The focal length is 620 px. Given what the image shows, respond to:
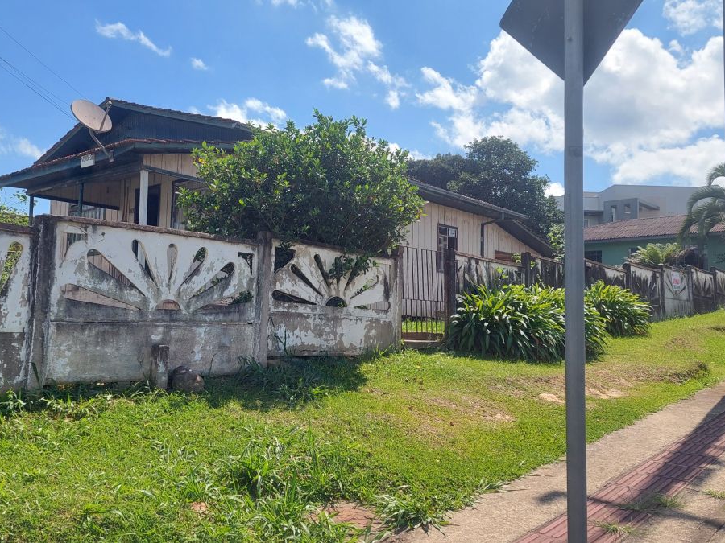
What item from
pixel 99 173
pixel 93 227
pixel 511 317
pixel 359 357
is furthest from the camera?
pixel 99 173

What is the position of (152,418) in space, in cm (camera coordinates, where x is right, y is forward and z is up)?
(-159, 457, -111)

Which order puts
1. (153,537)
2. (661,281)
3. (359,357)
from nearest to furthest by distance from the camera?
1. (153,537)
2. (359,357)
3. (661,281)

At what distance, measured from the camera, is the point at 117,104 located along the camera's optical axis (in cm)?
1298

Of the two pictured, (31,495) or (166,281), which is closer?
(31,495)

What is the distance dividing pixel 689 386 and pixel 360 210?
5.01 meters

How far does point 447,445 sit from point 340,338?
266 centimetres

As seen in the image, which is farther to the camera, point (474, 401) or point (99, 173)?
point (99, 173)

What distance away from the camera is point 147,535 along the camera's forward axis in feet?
9.43

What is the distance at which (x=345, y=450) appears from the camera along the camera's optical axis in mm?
4386

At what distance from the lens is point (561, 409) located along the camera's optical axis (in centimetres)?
656

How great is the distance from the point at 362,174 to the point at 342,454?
12.3 feet

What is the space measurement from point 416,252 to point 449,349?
4.92ft

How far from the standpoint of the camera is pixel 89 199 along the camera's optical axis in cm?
1303

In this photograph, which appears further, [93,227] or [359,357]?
[359,357]

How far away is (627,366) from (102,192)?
10.6 meters

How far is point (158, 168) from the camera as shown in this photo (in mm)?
10123

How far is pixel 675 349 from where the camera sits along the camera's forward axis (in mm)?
11179

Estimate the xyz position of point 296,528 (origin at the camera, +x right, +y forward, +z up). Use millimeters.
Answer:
(-348, 3247, -1357)

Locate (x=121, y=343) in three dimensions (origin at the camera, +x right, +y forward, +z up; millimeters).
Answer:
(-2097, 5237, -623)

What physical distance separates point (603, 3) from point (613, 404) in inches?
219

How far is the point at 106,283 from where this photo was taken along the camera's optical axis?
17.0 feet

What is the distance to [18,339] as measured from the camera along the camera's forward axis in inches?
184
